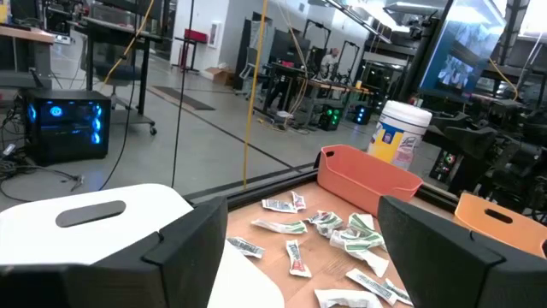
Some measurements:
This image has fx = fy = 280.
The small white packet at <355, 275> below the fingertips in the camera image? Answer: Yes.
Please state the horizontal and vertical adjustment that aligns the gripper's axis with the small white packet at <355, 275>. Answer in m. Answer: You'd move 0.091 m right and 0.204 m down.
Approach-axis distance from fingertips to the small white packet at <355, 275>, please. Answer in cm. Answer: The small white packet at <355, 275>: 18.1 cm.
